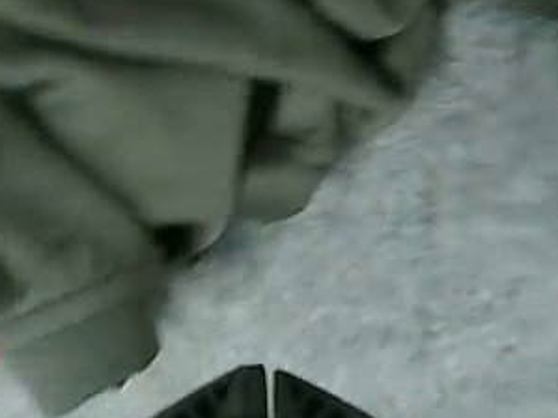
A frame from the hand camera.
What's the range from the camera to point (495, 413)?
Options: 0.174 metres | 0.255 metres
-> 0.255 metres
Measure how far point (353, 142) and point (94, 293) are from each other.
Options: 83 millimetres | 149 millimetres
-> 83 millimetres
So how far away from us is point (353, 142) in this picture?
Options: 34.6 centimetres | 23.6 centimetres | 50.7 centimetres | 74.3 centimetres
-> 23.6 centimetres
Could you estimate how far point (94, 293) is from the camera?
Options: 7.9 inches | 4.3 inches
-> 7.9 inches
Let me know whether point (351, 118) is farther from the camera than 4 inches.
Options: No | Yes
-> Yes
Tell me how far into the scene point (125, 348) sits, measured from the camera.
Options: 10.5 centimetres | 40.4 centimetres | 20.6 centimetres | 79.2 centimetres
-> 20.6 centimetres
